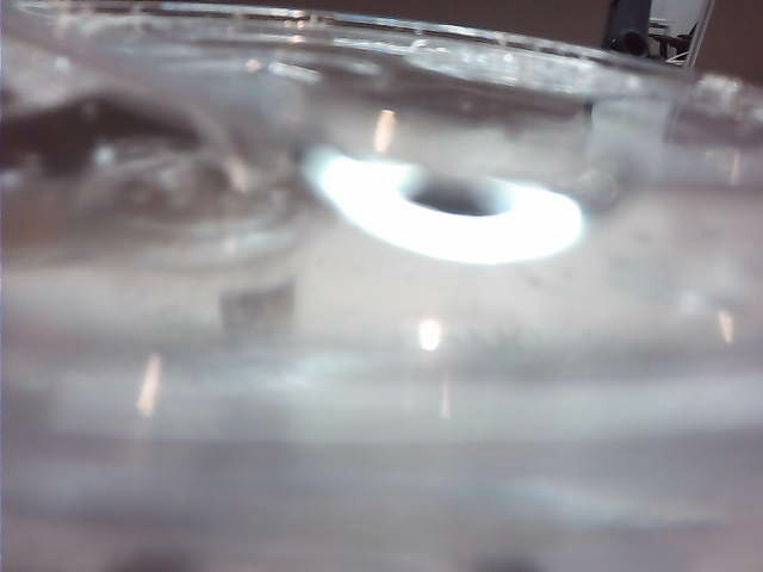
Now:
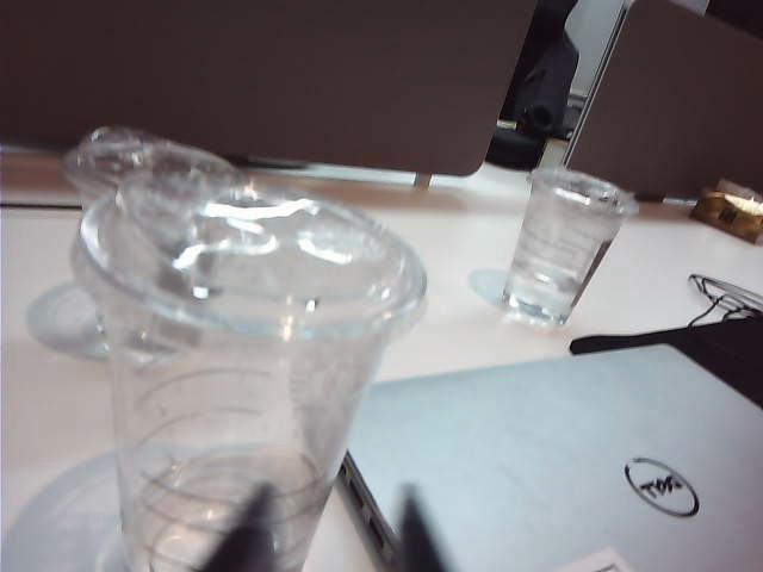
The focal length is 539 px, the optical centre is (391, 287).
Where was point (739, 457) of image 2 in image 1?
out of view
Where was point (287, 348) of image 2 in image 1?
moved
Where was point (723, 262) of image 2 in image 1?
out of view
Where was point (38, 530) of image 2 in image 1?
out of view
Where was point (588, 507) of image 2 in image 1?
out of view
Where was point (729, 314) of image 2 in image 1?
out of view
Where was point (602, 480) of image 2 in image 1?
out of view
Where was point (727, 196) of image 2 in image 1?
out of view
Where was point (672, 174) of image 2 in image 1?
out of view
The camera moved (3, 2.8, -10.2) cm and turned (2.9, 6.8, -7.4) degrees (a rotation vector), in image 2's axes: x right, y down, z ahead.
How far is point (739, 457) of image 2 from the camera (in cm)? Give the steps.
Same point in image 1: out of view, so can't triangulate
Estimated depth ~ 34.6 cm
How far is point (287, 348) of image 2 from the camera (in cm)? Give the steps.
Same point in image 1: it moved, so can't triangulate
Estimated depth ~ 12.5 cm
